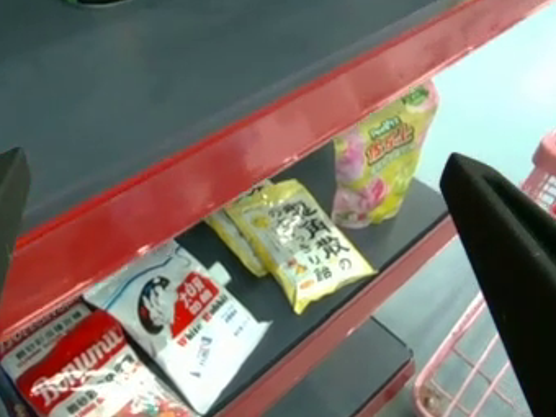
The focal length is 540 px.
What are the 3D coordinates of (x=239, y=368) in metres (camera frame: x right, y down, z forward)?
(-0.047, 0.188, 0.626)

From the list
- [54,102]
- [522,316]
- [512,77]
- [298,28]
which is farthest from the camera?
[512,77]

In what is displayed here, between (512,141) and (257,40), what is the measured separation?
1614 mm

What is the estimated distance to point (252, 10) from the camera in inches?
15.38

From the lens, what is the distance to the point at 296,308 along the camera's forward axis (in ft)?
2.246

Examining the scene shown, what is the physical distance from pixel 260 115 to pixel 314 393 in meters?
0.802

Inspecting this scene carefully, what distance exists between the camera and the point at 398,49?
0.382m

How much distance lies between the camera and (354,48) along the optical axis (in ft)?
1.179

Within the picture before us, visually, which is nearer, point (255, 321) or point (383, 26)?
point (383, 26)

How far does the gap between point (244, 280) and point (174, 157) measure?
0.444 meters

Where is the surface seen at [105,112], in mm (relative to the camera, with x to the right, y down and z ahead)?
(-99, -55, 296)

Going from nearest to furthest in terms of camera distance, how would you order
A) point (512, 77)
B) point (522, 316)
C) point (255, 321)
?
point (522, 316)
point (255, 321)
point (512, 77)

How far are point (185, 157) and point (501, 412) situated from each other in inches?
41.51

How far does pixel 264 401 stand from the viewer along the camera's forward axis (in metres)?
0.644

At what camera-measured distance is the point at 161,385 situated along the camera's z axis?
1.904 feet

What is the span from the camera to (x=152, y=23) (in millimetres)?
371

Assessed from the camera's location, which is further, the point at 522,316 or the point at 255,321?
the point at 255,321

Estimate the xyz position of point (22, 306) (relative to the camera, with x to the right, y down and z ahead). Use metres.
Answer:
(-0.122, 0.047, 0.240)

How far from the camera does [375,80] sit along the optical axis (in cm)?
37.4

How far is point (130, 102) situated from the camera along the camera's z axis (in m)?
0.303

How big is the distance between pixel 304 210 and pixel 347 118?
1.369 feet

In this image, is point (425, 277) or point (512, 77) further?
point (512, 77)

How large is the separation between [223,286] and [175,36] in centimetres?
37.5
